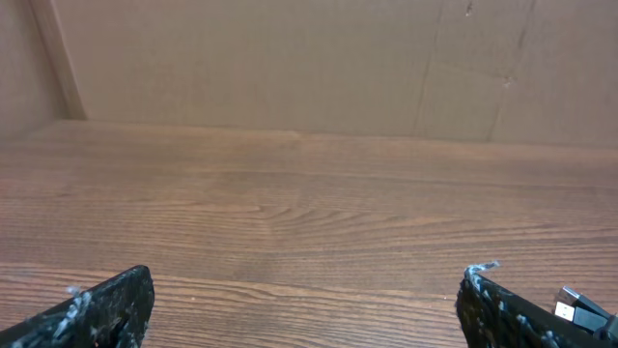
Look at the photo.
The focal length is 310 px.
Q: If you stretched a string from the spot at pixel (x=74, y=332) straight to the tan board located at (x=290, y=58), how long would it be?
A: About 0.550 meters apart.
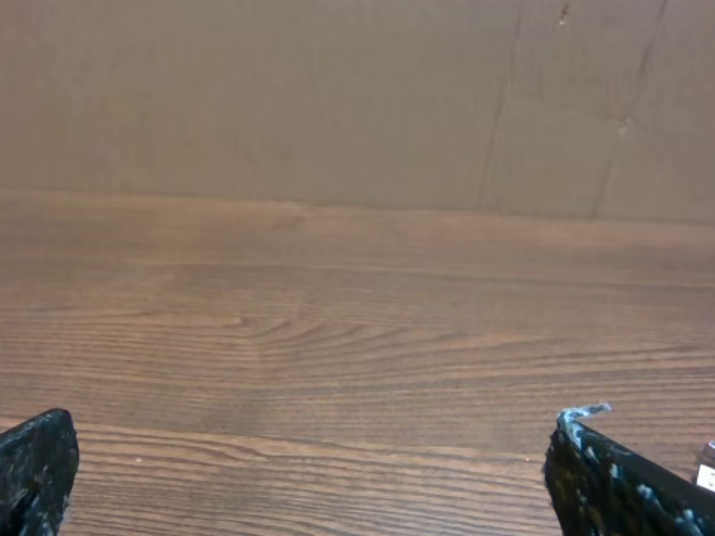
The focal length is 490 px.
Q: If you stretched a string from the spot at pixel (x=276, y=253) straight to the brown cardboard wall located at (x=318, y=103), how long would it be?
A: About 0.193 meters apart.
